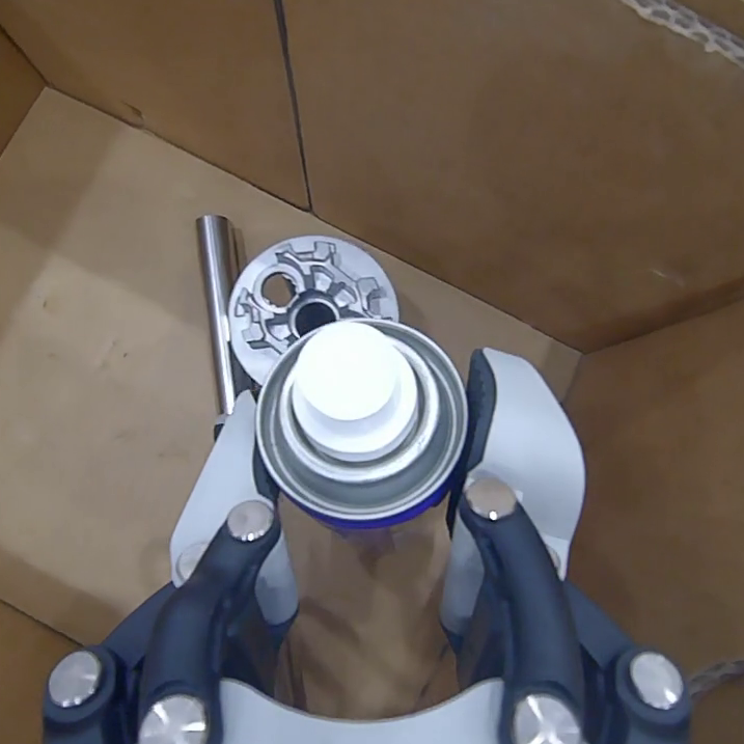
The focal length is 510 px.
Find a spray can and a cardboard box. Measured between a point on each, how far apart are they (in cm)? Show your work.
Spray can: pixel (364, 409), depth ≈ 8.8 cm
Cardboard box: pixel (687, 116), depth ≈ 9.2 cm
Gap in the image plane ≈ 8.5 cm
Depth gap = 9.2 − 8.8 = 0.4 cm
Distance = √(gap in the image plane² + depth gap²) = √(8.5² + 0.4²) = 8.5 cm
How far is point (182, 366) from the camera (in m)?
0.224
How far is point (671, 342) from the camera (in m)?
0.164
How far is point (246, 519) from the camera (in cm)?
8.9
